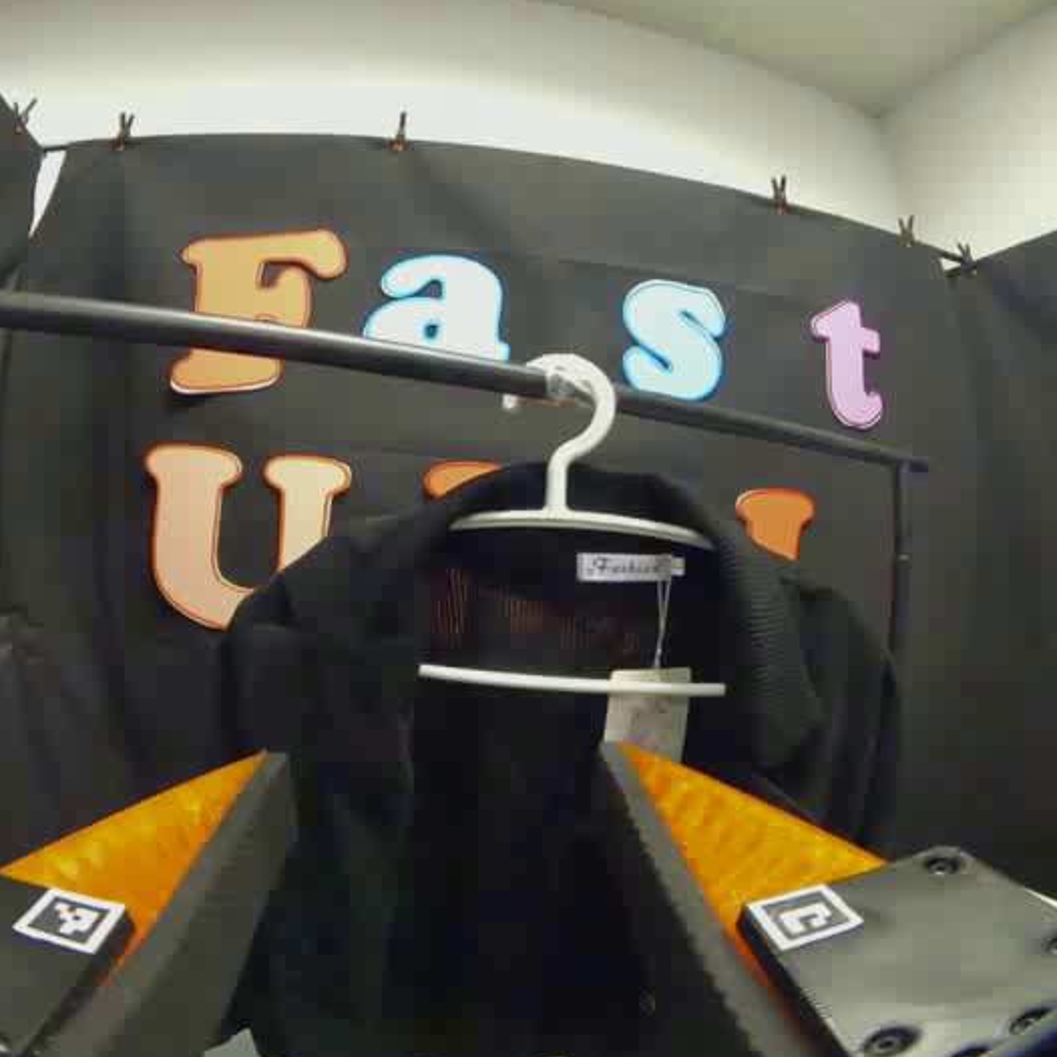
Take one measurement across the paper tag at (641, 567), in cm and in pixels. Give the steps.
Actual span ≈ 5.5 cm
Endpoints: (577, 567), (684, 567)
Span in the image = 684 − 577 = 107 px
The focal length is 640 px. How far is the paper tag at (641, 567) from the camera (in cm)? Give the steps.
Depth = focal length × actual span ÷ span in the image = 640 × 5.5 ÷ 107 = 32.9 cm
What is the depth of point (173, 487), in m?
0.918
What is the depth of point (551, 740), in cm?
30.7
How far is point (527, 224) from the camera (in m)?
1.042
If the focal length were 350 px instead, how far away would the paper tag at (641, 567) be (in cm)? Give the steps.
Depth = focal length × actual span ÷ span in the image = 350 × 5.5 ÷ 107 = 18.0 cm
